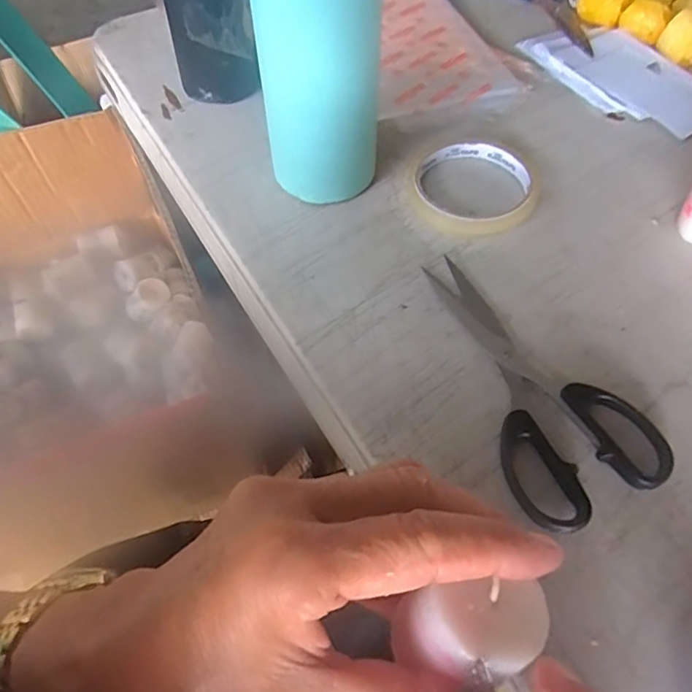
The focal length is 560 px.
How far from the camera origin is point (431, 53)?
0.457m

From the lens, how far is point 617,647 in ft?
0.779

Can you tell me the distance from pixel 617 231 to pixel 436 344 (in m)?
0.156

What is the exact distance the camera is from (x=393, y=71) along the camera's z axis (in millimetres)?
441

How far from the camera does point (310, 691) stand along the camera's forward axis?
0.149m

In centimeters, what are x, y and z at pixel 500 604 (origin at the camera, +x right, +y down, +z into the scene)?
(4.3, 7.3, 15.7)

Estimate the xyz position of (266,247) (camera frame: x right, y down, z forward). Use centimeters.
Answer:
(-5.2, -6.4, 36.3)

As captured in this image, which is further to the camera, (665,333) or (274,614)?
(665,333)

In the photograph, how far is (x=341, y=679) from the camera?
15.1 cm

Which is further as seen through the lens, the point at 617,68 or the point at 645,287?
the point at 617,68

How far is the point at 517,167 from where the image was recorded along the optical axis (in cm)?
39.9

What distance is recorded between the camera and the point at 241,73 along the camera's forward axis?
0.429 meters

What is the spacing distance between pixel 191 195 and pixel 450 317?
208 mm

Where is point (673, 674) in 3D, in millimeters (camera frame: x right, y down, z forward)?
(136, 136, 231)

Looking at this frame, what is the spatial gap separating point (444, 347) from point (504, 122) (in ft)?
0.700

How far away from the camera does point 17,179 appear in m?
0.531

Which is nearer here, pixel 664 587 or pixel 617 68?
pixel 664 587

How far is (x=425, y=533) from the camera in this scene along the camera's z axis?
5.78 inches

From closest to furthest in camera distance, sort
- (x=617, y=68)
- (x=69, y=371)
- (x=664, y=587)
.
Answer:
(x=664, y=587), (x=617, y=68), (x=69, y=371)

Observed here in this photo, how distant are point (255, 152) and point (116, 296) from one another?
0.264m

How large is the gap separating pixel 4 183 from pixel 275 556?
0.539 metres

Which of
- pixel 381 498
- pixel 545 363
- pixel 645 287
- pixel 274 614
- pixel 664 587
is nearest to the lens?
pixel 274 614

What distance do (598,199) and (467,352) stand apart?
165 millimetres
